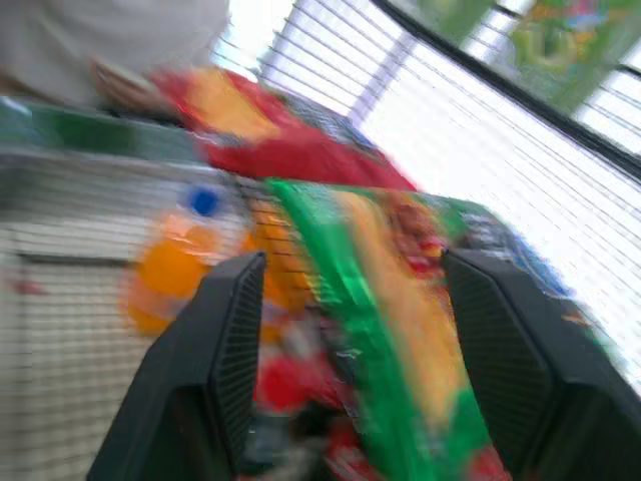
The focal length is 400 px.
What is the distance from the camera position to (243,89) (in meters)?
0.286

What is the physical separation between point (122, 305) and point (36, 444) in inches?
5.65

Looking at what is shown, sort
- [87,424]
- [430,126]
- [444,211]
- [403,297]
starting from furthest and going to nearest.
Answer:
[430,126] → [87,424] → [444,211] → [403,297]

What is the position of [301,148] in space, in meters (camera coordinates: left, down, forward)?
(0.010, -0.060, 0.264)

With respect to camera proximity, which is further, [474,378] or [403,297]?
[403,297]

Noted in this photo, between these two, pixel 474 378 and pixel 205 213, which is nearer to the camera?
pixel 474 378

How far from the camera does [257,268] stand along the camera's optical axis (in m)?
0.092

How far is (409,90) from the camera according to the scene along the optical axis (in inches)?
32.52

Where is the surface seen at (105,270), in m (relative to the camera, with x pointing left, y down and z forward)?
(0.221, 0.033, 0.411)

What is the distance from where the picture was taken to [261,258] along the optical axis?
0.319ft

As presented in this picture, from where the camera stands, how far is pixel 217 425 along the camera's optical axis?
63 millimetres

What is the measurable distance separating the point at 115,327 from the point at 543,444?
1.250 feet

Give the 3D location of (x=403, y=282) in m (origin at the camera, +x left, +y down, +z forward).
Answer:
(-0.035, 0.018, 0.161)

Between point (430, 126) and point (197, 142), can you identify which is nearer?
point (197, 142)

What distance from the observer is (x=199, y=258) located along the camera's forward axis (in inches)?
12.77

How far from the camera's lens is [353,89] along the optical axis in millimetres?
899

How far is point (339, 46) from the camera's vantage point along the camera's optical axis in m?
0.907

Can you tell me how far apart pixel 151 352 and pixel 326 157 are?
0.225 metres

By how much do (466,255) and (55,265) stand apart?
16.25 inches

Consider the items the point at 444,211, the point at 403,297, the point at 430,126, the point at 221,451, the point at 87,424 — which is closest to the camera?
the point at 221,451

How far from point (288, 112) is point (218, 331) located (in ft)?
0.817

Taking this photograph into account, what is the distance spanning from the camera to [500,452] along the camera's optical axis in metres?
0.072

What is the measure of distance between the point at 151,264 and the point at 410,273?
239 millimetres
